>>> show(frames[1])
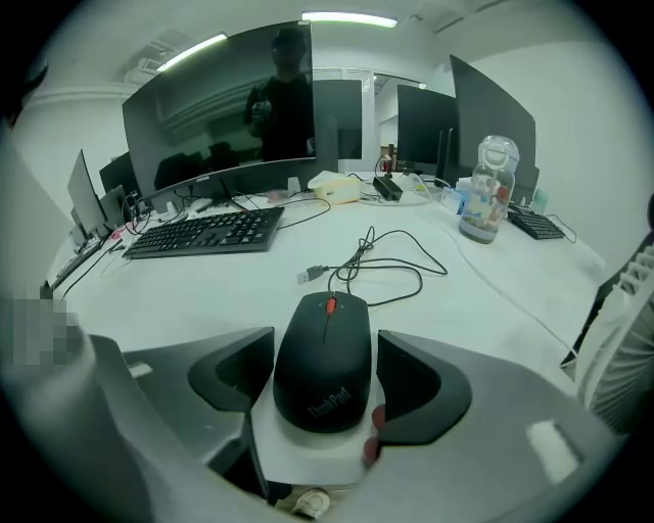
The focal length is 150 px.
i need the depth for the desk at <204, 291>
15.7 centimetres
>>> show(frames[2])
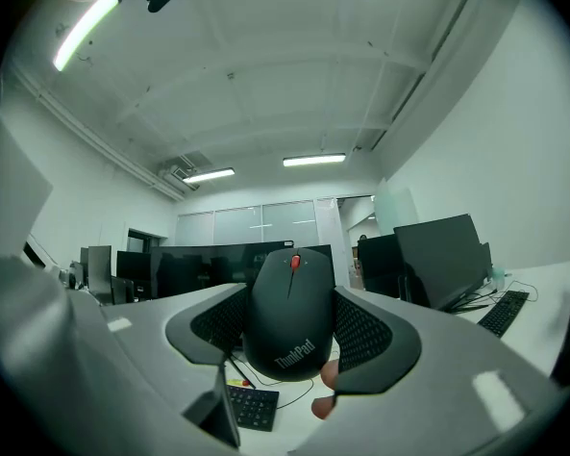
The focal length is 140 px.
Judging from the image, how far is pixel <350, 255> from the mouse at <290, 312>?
314.5 centimetres
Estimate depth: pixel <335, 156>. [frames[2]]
231.9 centimetres
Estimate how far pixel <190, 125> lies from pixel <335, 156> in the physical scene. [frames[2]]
283.0 centimetres
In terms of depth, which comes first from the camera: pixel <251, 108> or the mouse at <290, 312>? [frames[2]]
The mouse at <290, 312>
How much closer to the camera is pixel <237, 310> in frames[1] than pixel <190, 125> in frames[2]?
198.4 centimetres
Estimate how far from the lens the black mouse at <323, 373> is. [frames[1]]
7.5 centimetres
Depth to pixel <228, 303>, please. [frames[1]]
14.6 centimetres
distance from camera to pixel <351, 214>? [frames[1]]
29.8 centimetres
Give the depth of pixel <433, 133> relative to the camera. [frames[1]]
50.8 centimetres
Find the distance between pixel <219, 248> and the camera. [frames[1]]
20.6 centimetres
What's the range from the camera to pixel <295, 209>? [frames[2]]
307.5 centimetres
